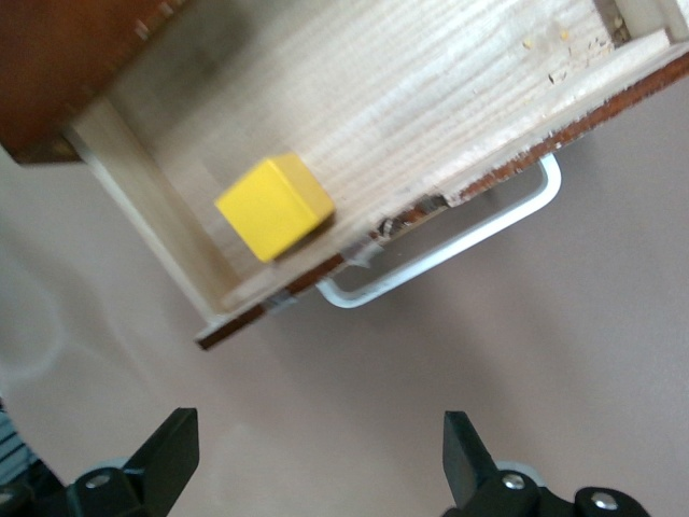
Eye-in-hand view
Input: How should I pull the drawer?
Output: Grip the handle on its front and pull gently and straight, since the front edge looks chipped and worn.
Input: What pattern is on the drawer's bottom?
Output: It has a pale wood grain with fine streaks running along it.
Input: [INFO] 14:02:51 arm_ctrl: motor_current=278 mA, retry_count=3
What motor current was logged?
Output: The logged motor current was 278 mA.
Input: Can you estimate how wide the block near x=273, y=205 actually is?
Output: 6.5 cm
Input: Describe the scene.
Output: An open wooden drawer with a pale interior and a light metal-looking handle holds a yellow block. Below it is a plain, greyish surface, and two black gripper fingers show at the bottom of the photo.
